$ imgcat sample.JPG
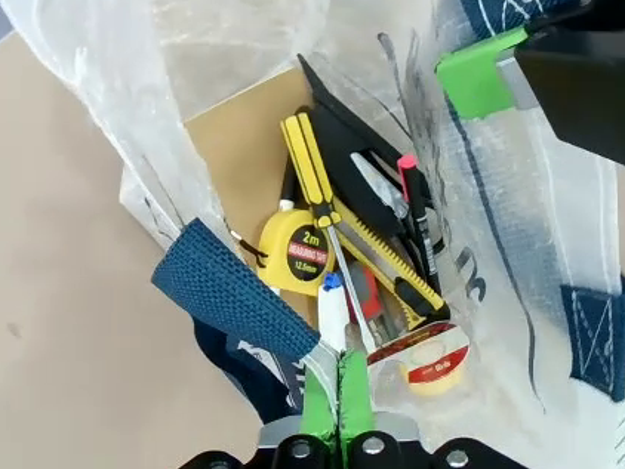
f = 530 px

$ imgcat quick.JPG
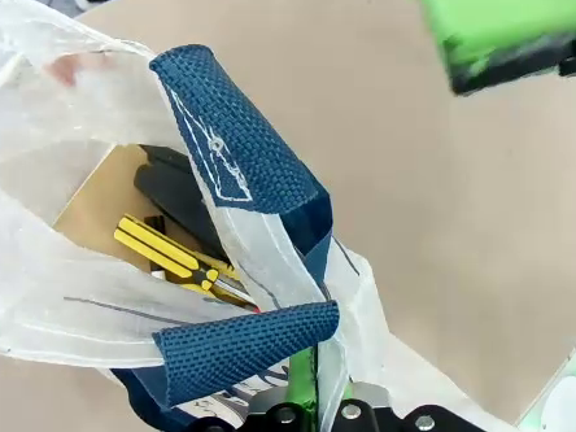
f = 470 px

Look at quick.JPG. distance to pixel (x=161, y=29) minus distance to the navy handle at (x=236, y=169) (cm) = 24.5
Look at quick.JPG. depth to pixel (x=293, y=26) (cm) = 41.3
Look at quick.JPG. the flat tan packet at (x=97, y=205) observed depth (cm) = 34.2
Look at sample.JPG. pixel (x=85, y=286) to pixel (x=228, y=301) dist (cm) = 28.7
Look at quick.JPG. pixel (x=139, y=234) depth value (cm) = 33.3
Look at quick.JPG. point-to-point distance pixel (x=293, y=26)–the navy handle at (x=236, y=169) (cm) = 33.1
